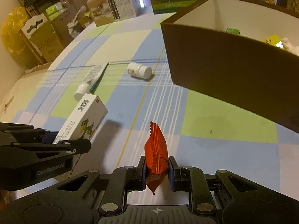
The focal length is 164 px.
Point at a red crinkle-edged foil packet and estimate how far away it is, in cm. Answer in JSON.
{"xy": [156, 156], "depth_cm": 12.0}
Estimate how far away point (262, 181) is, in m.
0.17
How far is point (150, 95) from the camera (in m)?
0.29
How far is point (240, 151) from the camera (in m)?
0.20
